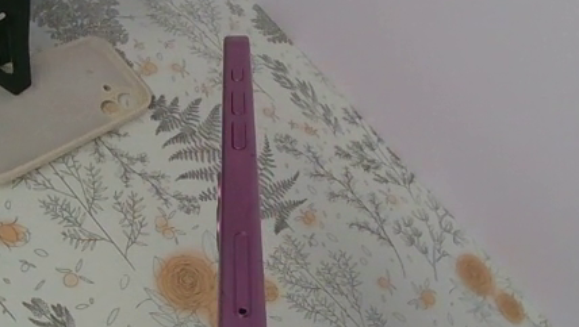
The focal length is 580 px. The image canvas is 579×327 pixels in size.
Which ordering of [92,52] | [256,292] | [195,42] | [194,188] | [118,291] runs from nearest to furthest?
1. [256,292]
2. [118,291]
3. [194,188]
4. [92,52]
5. [195,42]

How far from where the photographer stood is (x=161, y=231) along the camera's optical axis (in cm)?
39.9

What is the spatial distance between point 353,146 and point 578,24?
0.663 ft

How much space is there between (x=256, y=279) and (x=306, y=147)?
41.9 centimetres

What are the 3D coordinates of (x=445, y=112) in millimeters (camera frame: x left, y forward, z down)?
(-135, 522, -44)

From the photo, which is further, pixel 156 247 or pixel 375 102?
pixel 375 102

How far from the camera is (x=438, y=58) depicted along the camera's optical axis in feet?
1.668

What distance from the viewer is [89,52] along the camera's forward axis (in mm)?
465

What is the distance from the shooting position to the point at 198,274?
1.288 feet

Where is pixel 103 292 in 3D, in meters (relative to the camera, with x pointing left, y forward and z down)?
(0.117, 0.354, 0.081)

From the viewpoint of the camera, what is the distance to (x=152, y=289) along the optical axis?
37.1 centimetres

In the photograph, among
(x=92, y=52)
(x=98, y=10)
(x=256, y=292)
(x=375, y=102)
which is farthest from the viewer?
(x=375, y=102)

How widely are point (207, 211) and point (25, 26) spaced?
0.584ft

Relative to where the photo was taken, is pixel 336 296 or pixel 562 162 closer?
pixel 336 296

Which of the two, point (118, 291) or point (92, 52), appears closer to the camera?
point (118, 291)

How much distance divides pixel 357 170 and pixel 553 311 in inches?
8.31

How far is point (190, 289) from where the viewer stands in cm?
38.3

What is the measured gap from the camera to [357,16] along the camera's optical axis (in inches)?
21.41

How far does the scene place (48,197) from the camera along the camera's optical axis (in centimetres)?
37.4

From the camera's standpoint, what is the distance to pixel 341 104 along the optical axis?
22.54 inches

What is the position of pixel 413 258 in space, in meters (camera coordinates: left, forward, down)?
(-0.103, 0.496, 0.081)

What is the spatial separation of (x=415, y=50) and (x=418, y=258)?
180mm

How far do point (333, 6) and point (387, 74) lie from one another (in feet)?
0.273
